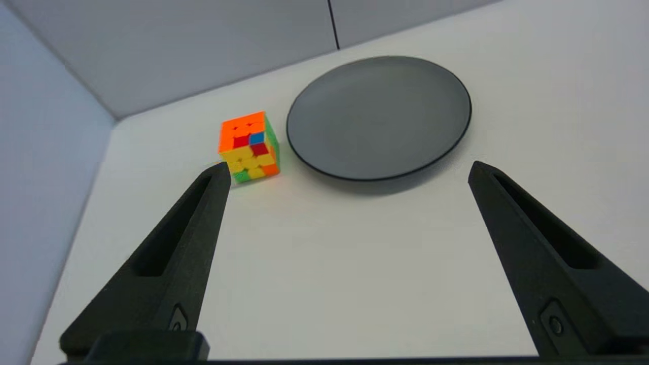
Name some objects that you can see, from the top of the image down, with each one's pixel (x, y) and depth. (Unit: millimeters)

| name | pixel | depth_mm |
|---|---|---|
| gray plate | [387, 117] | 413 |
| colorful puzzle cube | [249, 144] | 363 |

